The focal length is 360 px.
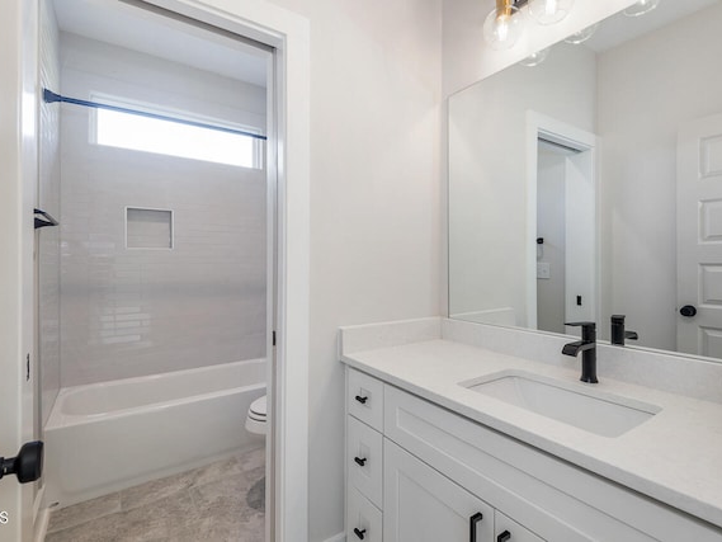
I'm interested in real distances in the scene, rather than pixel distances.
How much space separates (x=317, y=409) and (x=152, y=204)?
204cm

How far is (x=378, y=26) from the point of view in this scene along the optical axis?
151 cm

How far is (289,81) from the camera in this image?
1.30 metres

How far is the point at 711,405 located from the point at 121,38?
3418 millimetres

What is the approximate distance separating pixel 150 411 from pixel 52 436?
16.5 inches

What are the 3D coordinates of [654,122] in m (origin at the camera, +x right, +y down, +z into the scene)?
(0.89, -0.45, 1.06)

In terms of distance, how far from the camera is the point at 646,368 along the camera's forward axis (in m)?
1.03

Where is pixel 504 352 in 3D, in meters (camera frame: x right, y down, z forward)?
(0.58, 0.33, 1.42)

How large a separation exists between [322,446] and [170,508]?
1030 mm

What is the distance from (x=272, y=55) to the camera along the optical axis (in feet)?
4.48

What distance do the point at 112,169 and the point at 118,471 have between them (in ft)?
6.10

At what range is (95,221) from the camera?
7.88ft

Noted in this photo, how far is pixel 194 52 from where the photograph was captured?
2.53 m

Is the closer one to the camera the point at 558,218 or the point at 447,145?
the point at 558,218

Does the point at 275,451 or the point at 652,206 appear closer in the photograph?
the point at 652,206

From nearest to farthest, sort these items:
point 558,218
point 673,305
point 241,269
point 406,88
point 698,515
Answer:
point 698,515, point 673,305, point 558,218, point 406,88, point 241,269

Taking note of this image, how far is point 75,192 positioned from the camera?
2.34 m

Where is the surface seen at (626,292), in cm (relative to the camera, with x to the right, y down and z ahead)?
(85, 7, 112)

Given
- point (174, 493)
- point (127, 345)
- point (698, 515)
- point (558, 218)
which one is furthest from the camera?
point (127, 345)

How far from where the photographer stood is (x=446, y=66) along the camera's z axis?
65.8 inches

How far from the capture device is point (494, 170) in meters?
1.55

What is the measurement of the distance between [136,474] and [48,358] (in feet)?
2.60
